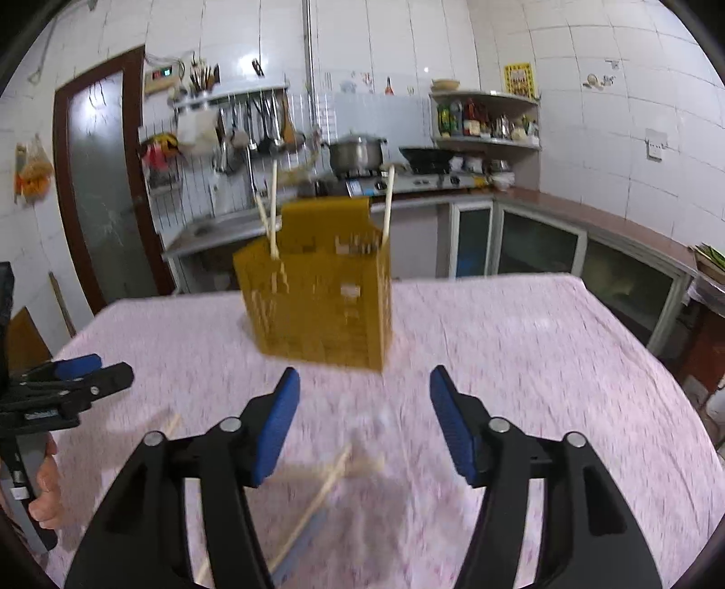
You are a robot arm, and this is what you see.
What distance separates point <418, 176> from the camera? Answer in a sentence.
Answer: I'd say 1172 millimetres.
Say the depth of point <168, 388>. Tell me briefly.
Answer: 267 millimetres.
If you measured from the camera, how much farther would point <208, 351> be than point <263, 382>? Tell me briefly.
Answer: 46 millimetres behind.
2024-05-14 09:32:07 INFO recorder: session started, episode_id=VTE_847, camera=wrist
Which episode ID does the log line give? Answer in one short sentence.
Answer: The episode ID is VTE_847.
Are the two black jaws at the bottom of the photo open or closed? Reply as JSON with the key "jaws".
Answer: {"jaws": "open"}
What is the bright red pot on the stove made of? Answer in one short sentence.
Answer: The pot on the stove isn't bright red; it is silver and looks like metal.
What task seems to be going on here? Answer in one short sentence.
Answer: Someone seems to be using hand-held grippers to put chopsticks into a holder on the table.
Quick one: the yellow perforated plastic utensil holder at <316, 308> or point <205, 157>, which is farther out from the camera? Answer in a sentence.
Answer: Point <205, 157> is further.
